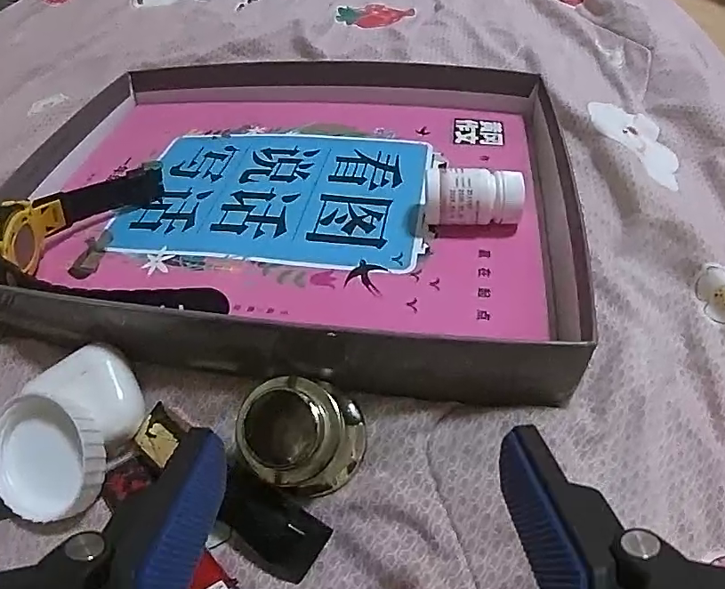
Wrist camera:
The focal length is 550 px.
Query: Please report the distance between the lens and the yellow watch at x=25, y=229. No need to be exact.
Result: 24 cm
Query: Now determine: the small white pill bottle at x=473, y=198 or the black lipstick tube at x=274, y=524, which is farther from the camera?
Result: the small white pill bottle
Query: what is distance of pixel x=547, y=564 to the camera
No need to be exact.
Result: 8 cm
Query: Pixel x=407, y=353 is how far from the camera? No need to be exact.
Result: 18 cm
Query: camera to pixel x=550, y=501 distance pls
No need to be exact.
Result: 9 cm
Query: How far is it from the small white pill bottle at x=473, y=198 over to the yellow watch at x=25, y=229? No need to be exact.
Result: 22 cm
